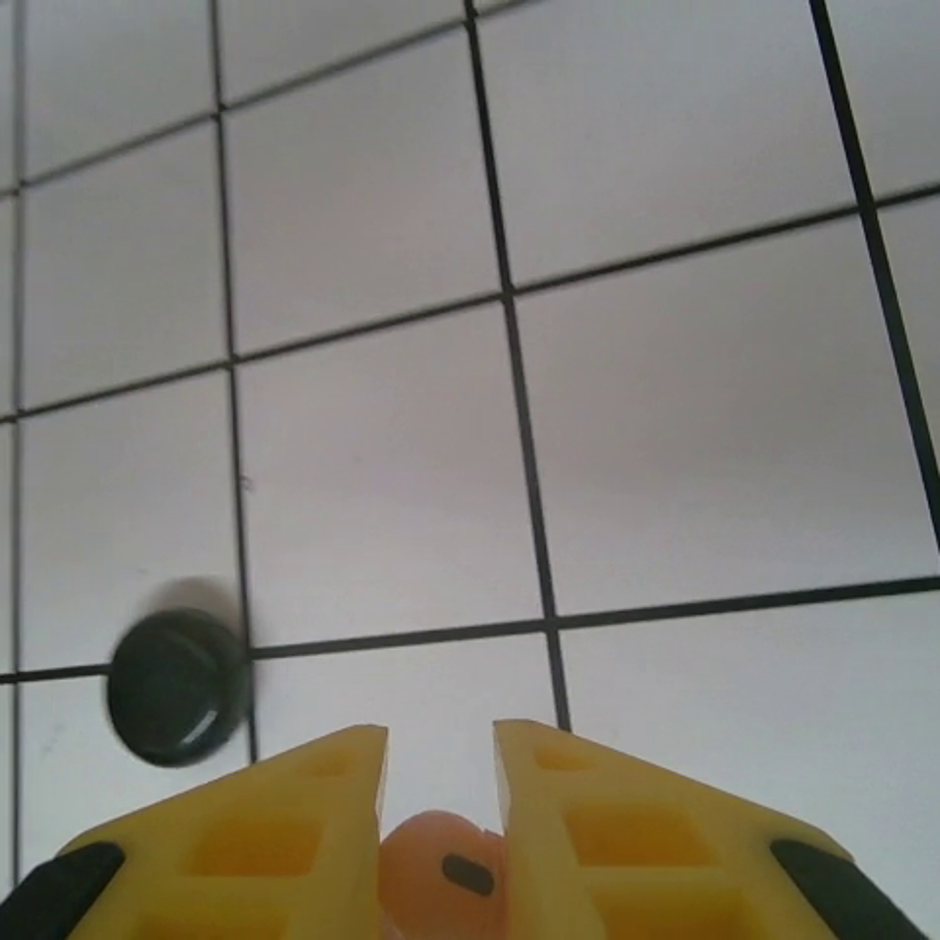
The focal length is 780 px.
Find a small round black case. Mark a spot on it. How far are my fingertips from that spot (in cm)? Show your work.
Where the fingertips would meet: at (443, 763), depth ≈ 9.3 cm
Small round black case: at (179, 686), depth ≈ 24.0 cm
Ahead = object depth − fingertip depth = 24.0 − 9.3 = 14.7 cm
Right of the fingertips ≈ -7.9 cm
Down from the fingertips ≈ 3.0 cm
Total distance = √(ahead² + right² + down²) = √(14.7² + (-7.9)² + 3.0²) = 17.0 cm
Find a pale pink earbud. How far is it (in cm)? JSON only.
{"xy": [451, 882], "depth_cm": 8.3}
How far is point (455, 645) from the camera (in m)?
0.227
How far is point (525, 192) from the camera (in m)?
0.241
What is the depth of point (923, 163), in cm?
20.2
